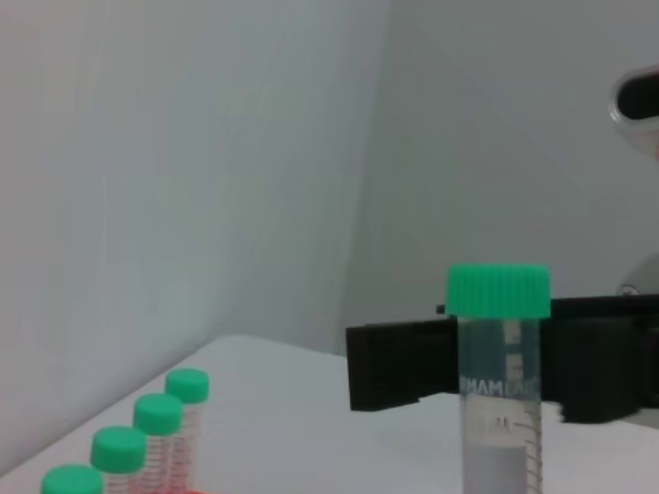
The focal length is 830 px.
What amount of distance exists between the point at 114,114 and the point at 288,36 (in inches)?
11.21

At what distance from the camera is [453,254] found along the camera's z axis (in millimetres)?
1084

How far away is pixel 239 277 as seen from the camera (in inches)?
31.89

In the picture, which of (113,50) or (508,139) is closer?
(113,50)

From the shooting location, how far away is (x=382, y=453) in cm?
63.9

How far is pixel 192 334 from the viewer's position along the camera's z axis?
74.0 centimetres

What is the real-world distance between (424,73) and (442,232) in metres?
0.204

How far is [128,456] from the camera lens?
1.116 feet

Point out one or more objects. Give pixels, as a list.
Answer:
- test tube (497,419)

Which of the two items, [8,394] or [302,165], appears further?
[302,165]

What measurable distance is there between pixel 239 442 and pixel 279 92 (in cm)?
35.1

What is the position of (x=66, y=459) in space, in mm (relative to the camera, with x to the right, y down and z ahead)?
(-177, 143, 559)

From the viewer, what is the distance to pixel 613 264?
1.020 metres

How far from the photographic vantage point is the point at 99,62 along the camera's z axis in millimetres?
536

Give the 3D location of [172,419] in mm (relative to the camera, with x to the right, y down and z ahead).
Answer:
(-72, 79, 383)

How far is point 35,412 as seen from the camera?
21.64 inches

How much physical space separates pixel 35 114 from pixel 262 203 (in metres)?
0.356
